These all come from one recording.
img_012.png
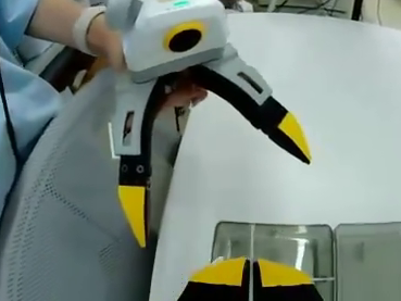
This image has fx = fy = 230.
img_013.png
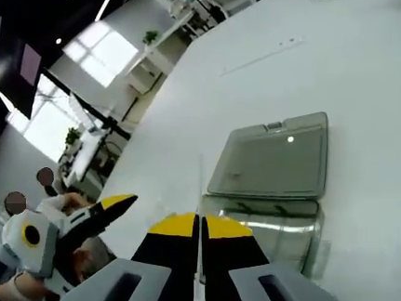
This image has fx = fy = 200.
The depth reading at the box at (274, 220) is 22.3 cm.
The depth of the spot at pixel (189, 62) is 89.1 cm.
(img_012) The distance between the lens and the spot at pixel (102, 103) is 26.3 cm.
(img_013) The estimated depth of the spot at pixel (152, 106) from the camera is 88.9 cm.
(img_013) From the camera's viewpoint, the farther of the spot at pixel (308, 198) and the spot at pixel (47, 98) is the spot at pixel (47, 98).
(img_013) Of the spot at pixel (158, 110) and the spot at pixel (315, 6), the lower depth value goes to the spot at pixel (315, 6).
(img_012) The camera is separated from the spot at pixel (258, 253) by 23.1 cm.
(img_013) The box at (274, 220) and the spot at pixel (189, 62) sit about 85.8 cm from each other.
